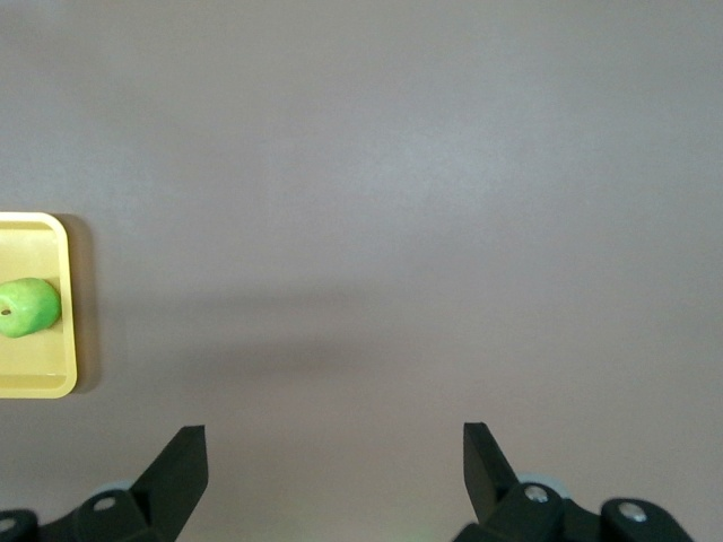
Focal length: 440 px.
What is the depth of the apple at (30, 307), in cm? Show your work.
True size ≈ 7.5 cm
Opposite edges: (30, 278), (30, 333)
Apparent size = 333 − 278 = 55 px
Distance = focal length × true size / apparent size = 440 × 7.5 / 55 = 60.0 cm
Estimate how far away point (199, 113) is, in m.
0.595
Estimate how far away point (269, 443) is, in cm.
65.3
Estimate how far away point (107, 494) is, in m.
0.107
